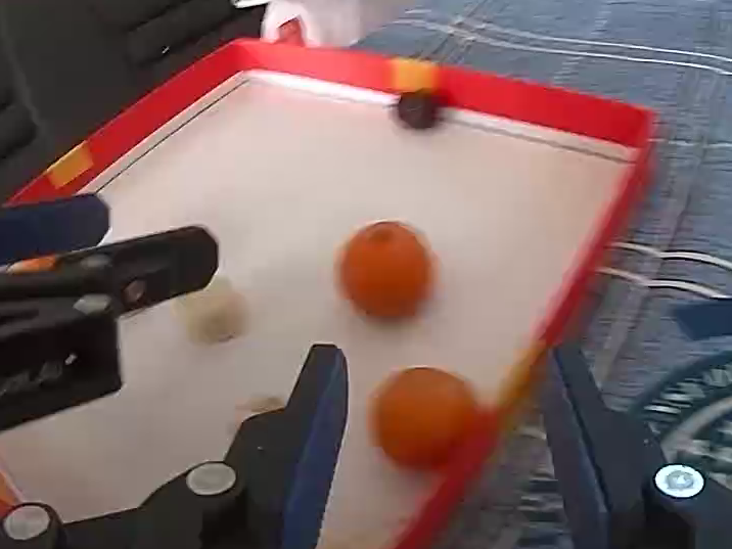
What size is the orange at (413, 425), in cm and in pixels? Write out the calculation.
Physical span ~ 3.0 cm
Endpoints: (387, 457), (457, 374)
Span in the image = sqrt((457 - 387)**2 + (457 - 374)**2) = 109 px
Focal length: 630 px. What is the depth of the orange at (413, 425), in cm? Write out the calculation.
Distance from the camera = focal length * physical span / span in the image = 630 * 3.0 / 109 = 17.3 cm
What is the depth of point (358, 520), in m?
0.162
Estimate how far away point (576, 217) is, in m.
0.243
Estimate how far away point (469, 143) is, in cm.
29.2
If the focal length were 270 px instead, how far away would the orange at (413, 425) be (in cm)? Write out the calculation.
Distance from the camera = focal length * physical span / span in the image = 270 * 3.0 / 109 = 7.4 cm
